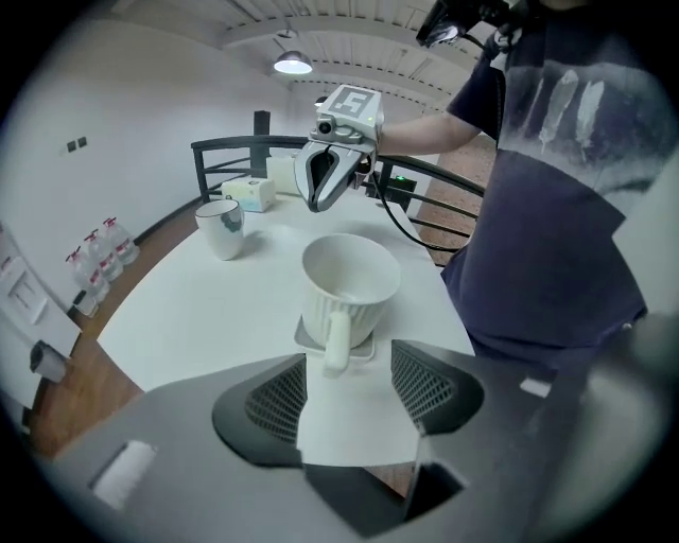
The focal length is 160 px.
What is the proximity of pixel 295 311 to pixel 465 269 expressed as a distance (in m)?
0.286

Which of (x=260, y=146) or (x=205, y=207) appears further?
(x=260, y=146)

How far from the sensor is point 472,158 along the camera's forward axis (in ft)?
7.905

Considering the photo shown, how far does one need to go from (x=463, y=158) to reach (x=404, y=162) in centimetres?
335.9

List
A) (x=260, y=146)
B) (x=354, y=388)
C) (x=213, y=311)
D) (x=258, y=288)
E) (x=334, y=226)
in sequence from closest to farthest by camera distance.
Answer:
1. (x=354, y=388)
2. (x=213, y=311)
3. (x=258, y=288)
4. (x=334, y=226)
5. (x=260, y=146)

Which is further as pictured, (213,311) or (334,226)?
(334,226)

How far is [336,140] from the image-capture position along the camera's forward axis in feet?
0.639

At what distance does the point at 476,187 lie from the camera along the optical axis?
82.6 centimetres

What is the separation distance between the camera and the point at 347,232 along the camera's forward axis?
37.4 cm

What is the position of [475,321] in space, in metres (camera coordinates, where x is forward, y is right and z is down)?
(0.200, 0.208, 0.084)

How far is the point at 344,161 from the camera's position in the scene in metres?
0.192

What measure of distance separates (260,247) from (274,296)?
0.405 feet

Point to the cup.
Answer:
[348, 281]

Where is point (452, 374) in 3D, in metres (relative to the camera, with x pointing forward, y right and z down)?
(0.062, 0.055, 0.054)

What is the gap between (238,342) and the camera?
157mm

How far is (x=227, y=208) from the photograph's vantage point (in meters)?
0.237

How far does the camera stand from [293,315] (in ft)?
0.656

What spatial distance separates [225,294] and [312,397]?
0.592 ft
